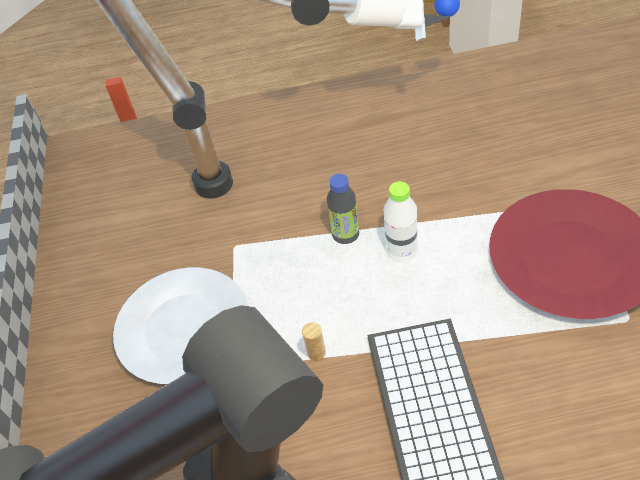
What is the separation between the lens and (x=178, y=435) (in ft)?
2.385

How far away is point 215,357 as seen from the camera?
0.725 m

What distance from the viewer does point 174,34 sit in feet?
9.824

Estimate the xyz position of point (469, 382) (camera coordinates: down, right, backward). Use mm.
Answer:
(203, 213, -1057)

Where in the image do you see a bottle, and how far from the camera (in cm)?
[342, 210], 119.6 cm

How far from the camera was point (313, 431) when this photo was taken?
105.2cm

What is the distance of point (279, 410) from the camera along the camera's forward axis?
717 mm

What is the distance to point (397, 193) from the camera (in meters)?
1.119

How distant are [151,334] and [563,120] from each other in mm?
843

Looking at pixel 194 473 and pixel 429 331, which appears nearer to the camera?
pixel 194 473

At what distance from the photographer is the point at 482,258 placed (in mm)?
1211

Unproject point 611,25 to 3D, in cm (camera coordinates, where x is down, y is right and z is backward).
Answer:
(-45.0, 61.1, -155.8)

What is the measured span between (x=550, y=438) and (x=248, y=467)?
17.46 inches

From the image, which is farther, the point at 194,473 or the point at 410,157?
the point at 410,157

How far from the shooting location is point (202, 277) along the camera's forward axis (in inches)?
48.57

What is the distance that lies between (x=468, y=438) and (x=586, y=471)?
0.511 feet

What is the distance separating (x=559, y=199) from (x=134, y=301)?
2.386 ft
